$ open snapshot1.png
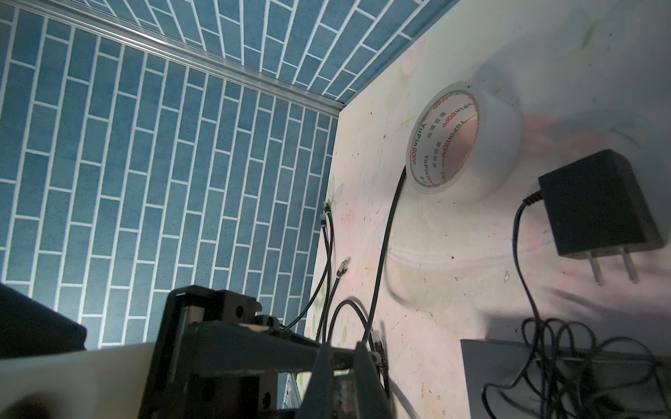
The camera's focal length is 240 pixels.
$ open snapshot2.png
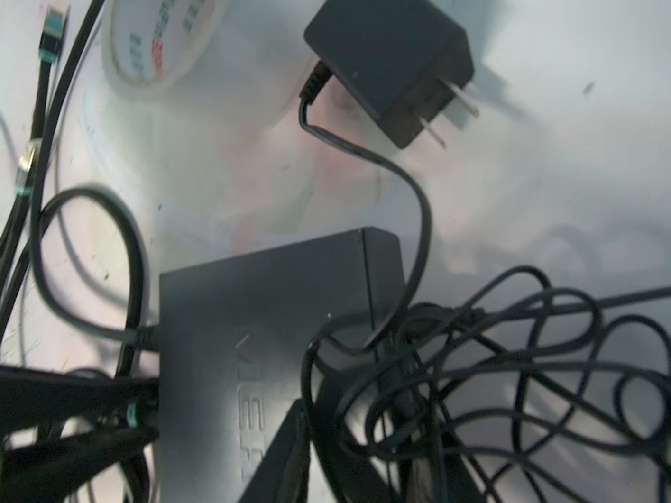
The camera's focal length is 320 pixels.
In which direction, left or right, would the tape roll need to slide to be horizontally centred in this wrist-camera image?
right
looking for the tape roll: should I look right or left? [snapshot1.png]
right
